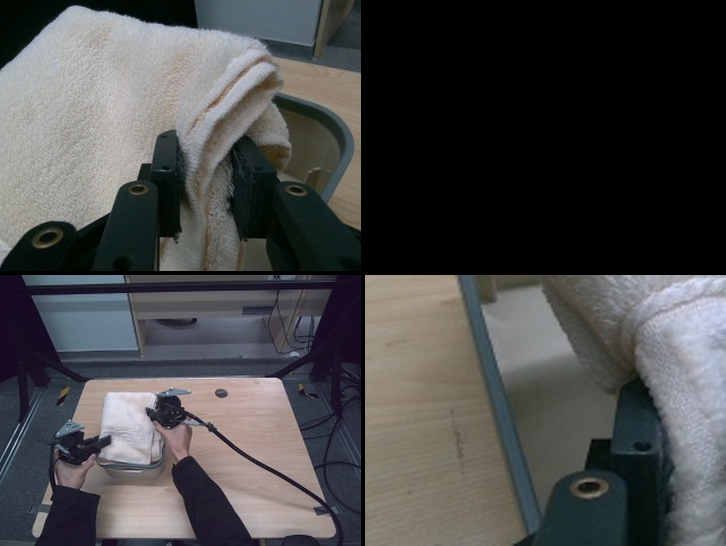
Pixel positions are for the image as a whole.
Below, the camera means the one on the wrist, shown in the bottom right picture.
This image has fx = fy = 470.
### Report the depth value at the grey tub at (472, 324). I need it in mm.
167 millimetres

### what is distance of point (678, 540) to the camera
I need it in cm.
8.5 centimetres

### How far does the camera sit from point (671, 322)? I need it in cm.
8.8 centimetres

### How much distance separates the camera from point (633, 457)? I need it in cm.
7.5 centimetres

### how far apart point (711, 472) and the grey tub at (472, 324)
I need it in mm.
108 millimetres

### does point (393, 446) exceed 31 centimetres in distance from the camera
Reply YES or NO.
NO

